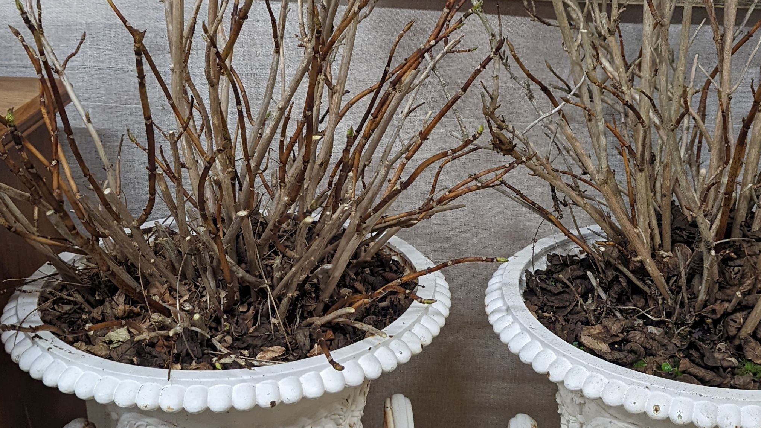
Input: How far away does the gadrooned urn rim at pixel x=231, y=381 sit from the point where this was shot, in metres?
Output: 1.49
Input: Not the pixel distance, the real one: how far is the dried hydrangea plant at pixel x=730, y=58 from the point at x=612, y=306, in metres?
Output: 0.34
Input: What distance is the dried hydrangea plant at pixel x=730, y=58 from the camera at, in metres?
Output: 1.62
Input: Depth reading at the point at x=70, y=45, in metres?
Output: 1.95
